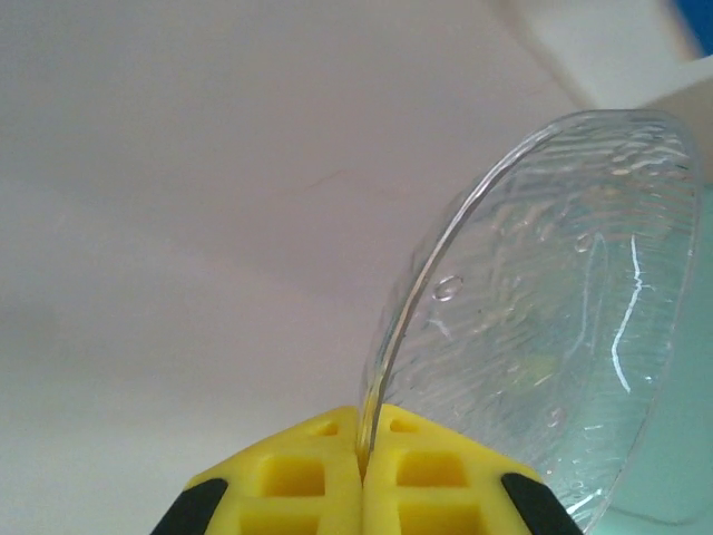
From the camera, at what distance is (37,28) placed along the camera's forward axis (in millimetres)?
219

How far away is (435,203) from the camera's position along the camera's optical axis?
38.7 centimetres

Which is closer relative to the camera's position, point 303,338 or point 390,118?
point 303,338

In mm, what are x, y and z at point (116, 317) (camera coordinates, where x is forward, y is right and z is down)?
(225, -125, 26)

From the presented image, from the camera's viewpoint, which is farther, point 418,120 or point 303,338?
point 418,120

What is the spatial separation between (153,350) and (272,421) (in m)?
0.09

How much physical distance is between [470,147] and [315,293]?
9.06 inches

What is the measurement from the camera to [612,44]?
0.51 m

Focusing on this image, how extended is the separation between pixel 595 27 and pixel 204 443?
0.57m

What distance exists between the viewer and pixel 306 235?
0.995 ft

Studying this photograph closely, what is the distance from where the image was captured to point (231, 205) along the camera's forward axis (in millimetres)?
272

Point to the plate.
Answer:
[546, 334]

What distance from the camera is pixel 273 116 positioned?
297mm

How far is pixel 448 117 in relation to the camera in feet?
1.35

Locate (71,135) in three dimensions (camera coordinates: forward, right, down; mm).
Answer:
(223, -147, -68)

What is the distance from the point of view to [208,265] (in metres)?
0.26

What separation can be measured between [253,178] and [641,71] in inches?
20.60

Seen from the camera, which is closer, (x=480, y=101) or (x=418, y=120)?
(x=418, y=120)
